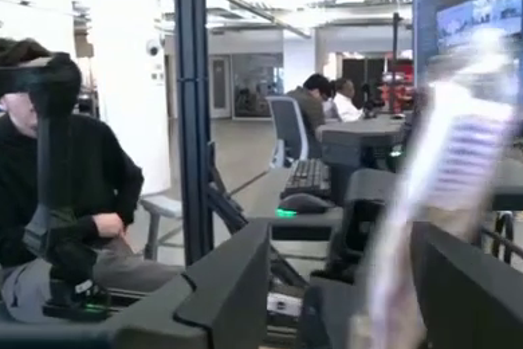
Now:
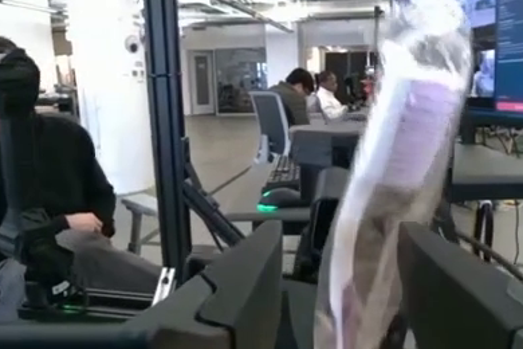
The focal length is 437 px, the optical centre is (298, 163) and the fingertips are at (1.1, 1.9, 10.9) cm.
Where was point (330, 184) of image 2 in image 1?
[364, 186]
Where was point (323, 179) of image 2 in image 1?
[356, 180]
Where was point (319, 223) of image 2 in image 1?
[352, 223]
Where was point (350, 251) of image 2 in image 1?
[397, 255]
